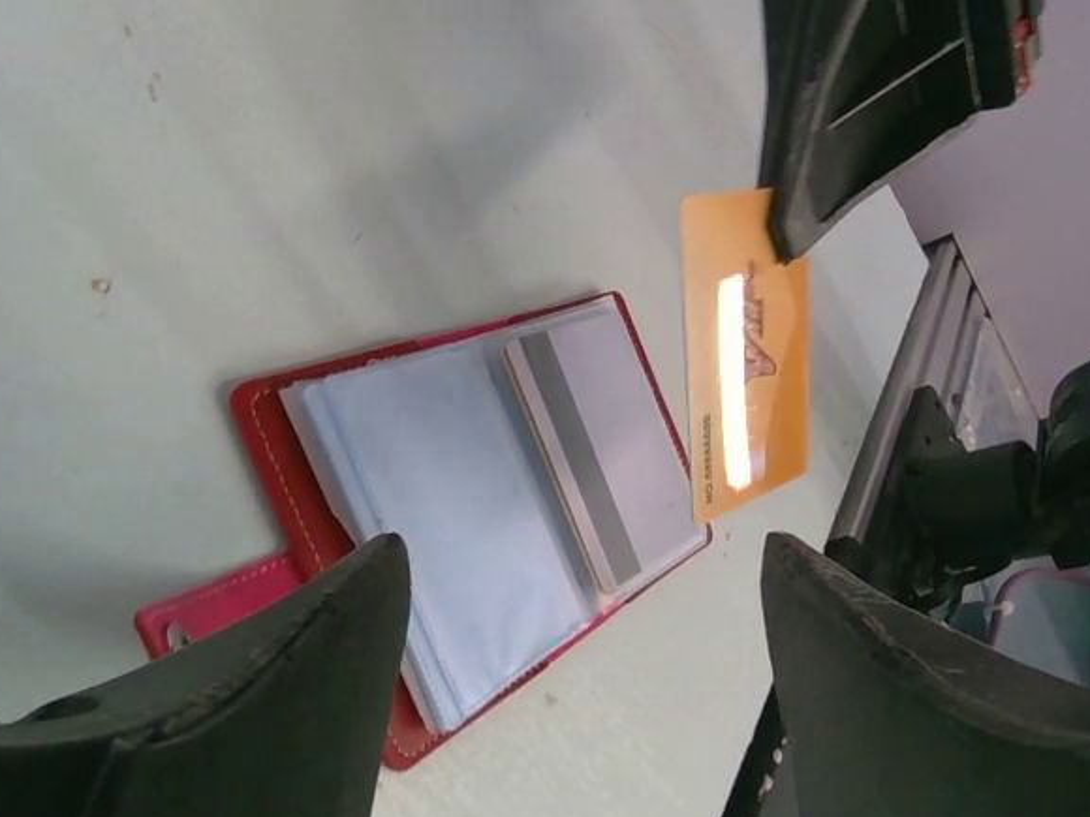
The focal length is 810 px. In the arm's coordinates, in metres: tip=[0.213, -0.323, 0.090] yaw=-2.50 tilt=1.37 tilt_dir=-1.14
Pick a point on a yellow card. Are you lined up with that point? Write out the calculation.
Yellow card: pixel (745, 292)
Going straight down, the gripper lands at: (351, 616)
Error right in the picture ≈ 0.055 m
Error up in the picture ≈ 0.081 m
Picture right, in the arm's axes = (cos(yaw), sin(yaw)) = (cos(-2.50), sin(-2.50)) = (-0.801, -0.598)
Picture up, in the arm's axes = (-sin(yaw), cos(yaw)) = (0.598, -0.801)
Move = error right × picture right + error up × picture up = 0.055 × (-0.801, -0.598) + 0.081 × (0.598, -0.801) = (0.004, -0.098) m
Target = tip + move = (0.213, -0.323) + (0.004, -0.098) = (0.217, -0.421) m
Length of the move = √(0.004² + (-0.098)²) = 0.098 m
Lined up (within 0.02 m)? 0.098 ≥ 0.02, so no
